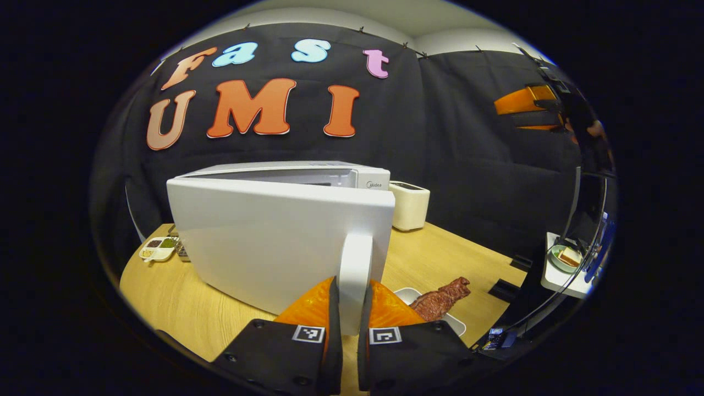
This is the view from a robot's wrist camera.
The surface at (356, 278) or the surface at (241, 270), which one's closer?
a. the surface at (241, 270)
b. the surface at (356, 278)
b
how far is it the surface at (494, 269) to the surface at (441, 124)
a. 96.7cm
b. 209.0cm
a
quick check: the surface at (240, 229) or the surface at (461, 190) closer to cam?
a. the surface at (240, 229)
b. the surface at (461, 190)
a
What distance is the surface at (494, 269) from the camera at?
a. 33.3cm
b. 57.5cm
a
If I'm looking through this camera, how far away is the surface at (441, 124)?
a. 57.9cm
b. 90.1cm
b
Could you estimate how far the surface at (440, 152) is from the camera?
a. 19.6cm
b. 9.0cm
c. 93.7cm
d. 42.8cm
c
